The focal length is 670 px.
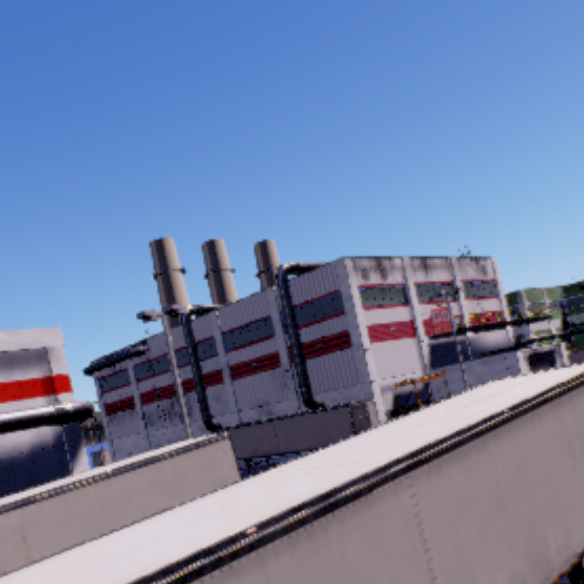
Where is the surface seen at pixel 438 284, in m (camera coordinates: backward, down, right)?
(-64.19, -0.07, 13.15)

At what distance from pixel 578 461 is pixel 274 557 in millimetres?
7408

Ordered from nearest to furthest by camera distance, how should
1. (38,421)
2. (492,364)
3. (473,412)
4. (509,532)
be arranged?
(509,532), (473,412), (38,421), (492,364)

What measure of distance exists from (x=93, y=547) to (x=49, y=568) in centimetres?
68

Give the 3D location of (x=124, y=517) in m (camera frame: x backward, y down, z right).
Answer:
(-18.15, 6.51, -4.79)

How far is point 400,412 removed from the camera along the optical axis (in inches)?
2175

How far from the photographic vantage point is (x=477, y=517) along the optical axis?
9108 millimetres

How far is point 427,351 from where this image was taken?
196 ft

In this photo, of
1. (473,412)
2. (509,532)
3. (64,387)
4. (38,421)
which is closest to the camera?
(509,532)

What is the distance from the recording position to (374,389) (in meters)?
53.1

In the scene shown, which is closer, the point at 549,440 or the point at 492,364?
the point at 549,440

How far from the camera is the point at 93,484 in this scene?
1779 cm

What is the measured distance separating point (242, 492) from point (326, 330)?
47.6 meters

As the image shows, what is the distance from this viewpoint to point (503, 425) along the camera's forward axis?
10169mm

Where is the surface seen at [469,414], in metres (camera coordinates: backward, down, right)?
(-10.86, 2.04, 2.81)

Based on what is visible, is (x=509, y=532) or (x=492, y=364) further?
(x=492, y=364)

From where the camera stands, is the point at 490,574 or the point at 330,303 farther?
the point at 330,303

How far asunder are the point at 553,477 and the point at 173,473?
12.1m

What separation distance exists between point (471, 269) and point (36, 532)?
58.7 metres

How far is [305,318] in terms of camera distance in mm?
57844

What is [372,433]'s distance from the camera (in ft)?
37.9

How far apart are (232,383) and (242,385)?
1.33 m

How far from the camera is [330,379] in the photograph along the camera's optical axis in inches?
2202
